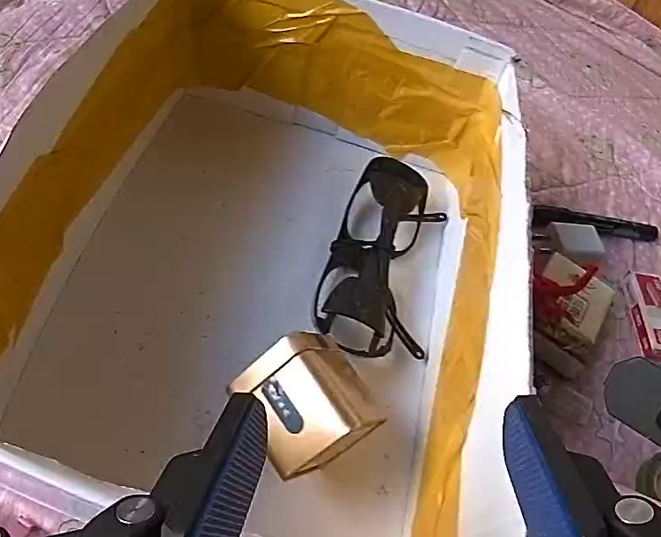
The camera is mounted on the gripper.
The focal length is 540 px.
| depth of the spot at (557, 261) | 352 millimetres |
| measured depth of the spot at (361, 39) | 327 millimetres |
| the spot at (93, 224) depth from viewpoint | 309 millimetres |
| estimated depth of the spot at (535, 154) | 448 millimetres |
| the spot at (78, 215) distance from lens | 287 millimetres |
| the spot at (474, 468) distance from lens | 189 millimetres |
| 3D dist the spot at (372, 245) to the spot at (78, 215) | 175 millimetres |
